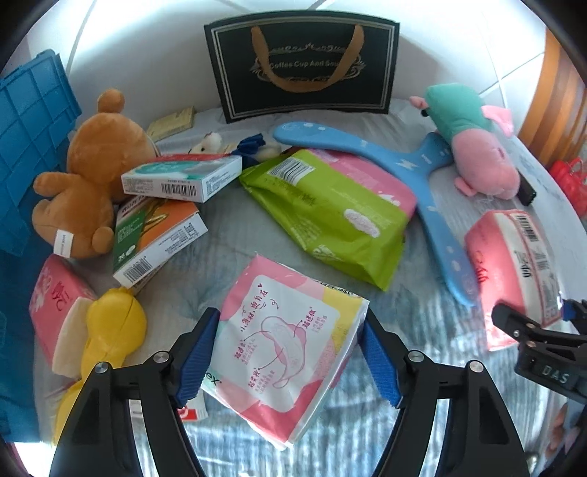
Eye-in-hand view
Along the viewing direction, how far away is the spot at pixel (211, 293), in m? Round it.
0.18 m or so.

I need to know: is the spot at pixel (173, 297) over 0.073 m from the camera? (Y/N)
Y

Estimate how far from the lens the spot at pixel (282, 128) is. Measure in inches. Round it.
Close to 9 in.

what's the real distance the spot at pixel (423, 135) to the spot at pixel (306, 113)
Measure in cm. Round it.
Around 19 cm.

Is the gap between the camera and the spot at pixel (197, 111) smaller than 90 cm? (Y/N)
Y

